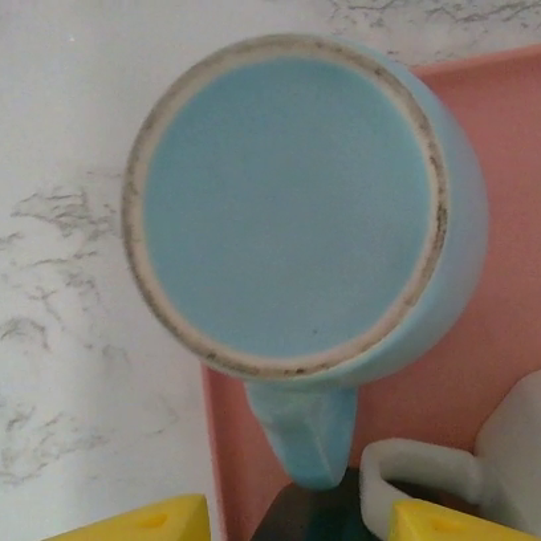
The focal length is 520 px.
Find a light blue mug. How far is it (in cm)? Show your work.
Location: (306, 208)
Edges: (183, 343), (452, 117)
Size in pixels = sqrt((452 - 183)^2 + (343 - 117)^2) = 351 px
Real size ≈ 5.9 cm
Depth = focal length * real size / size in pixels = 520 * 5.9 / 351 = 8.7 cm
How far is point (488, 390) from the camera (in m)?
0.180
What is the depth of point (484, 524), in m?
0.078
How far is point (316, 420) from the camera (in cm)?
11.1
